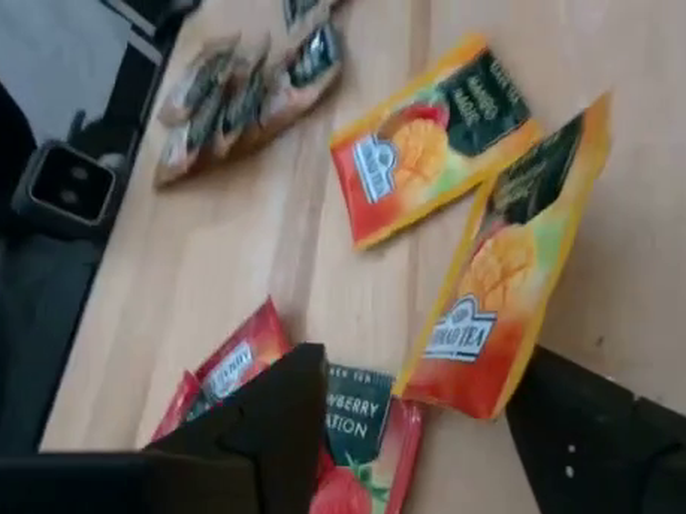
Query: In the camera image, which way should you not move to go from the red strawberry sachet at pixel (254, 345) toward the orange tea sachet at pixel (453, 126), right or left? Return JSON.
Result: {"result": "left"}
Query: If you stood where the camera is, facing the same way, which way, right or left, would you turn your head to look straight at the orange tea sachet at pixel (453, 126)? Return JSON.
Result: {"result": "right"}
